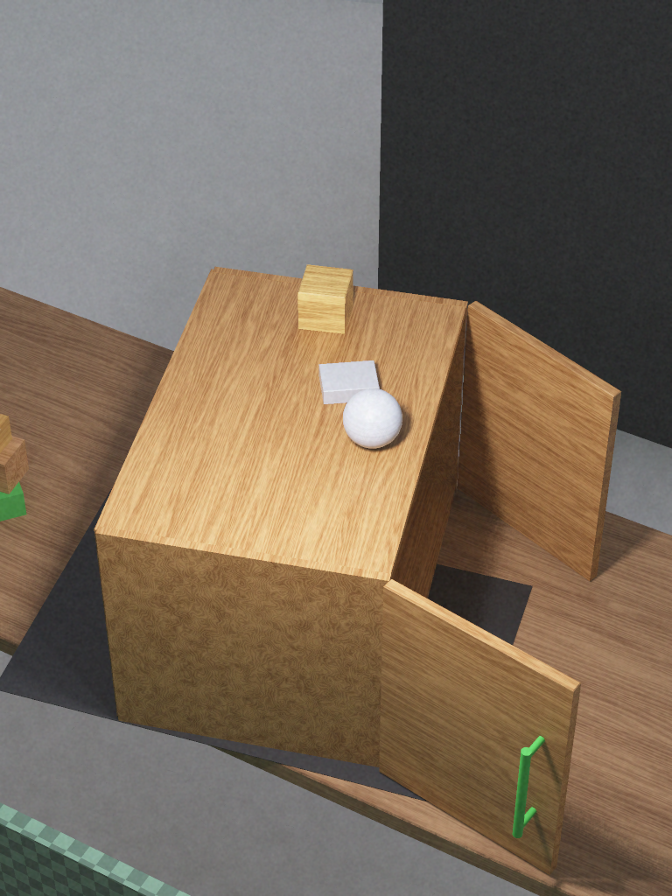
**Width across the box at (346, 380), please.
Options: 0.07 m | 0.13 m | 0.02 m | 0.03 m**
0.07 m

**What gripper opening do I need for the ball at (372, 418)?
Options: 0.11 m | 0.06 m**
0.06 m

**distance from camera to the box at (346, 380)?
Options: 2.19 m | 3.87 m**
2.19 m

